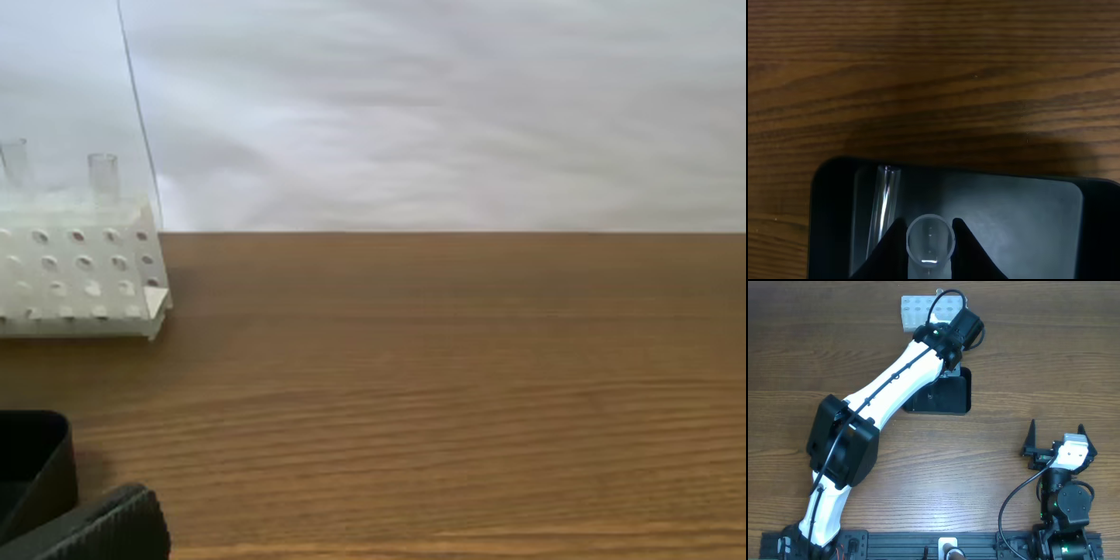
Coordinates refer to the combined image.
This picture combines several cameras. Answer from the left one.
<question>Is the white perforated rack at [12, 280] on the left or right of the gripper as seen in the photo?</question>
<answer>left</answer>
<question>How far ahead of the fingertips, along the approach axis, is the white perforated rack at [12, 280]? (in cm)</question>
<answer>about 27.7 centimeters</answer>
